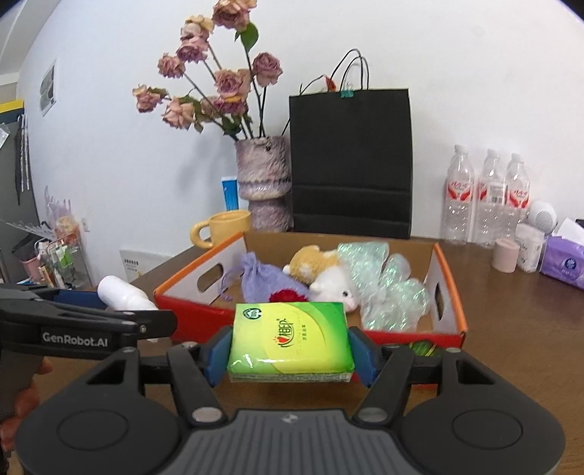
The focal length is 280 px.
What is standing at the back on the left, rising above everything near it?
A vase of pink flowers

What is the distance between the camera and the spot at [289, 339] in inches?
5.0 inches

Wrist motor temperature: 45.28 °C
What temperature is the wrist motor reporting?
45.28 °C

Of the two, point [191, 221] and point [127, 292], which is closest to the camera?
point [127, 292]

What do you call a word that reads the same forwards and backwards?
A palindrome

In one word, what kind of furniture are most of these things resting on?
Table

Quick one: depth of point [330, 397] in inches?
9.0 inches

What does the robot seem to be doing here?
It seems to be handling a green-and-clear pack near an open box of assorted items.

